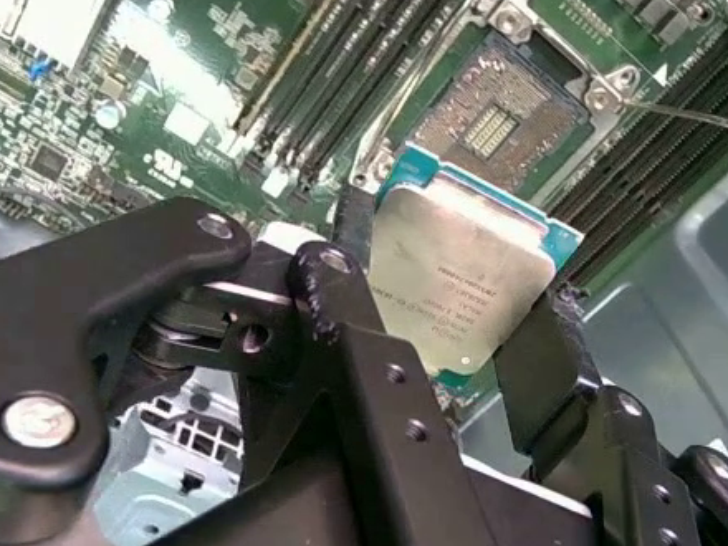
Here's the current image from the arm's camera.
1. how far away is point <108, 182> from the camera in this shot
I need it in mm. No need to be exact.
around 271mm
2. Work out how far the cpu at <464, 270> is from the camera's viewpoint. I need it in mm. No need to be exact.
around 144mm
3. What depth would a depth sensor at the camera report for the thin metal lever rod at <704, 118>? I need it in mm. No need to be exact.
around 250mm
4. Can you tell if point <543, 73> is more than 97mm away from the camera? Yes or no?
yes
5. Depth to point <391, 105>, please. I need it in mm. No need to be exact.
around 251mm
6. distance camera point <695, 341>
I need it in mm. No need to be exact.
around 235mm
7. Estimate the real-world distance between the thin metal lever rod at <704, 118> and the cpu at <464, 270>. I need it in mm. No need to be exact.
around 164mm
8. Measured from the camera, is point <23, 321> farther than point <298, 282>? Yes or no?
no
